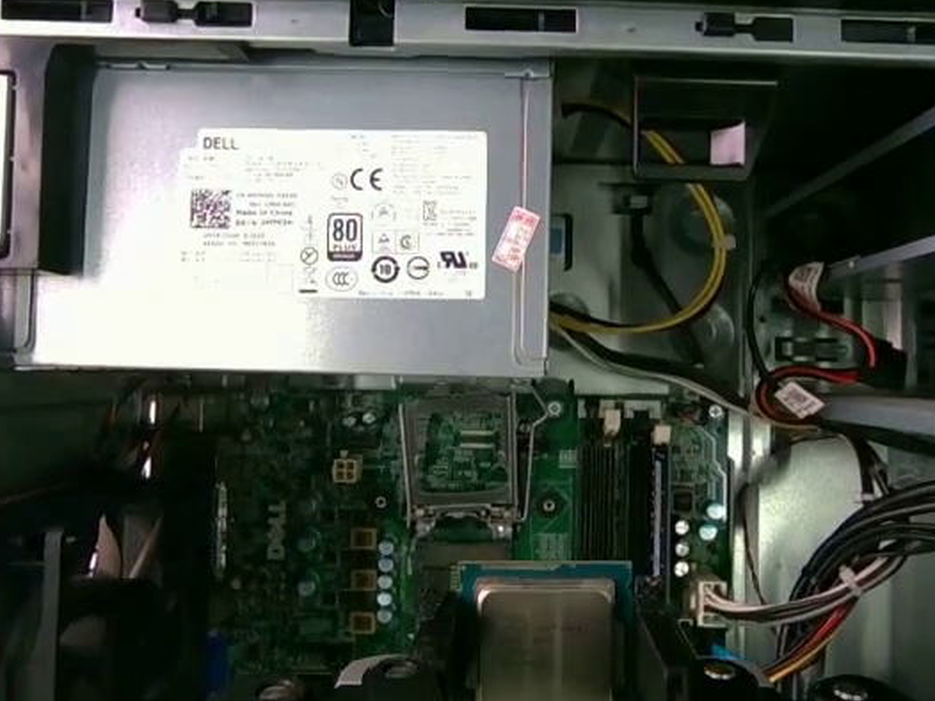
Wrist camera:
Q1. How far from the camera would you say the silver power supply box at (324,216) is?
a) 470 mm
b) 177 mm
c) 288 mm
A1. b

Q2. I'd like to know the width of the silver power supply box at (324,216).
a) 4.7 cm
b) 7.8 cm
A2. b

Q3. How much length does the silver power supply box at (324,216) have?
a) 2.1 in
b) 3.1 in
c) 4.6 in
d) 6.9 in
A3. c

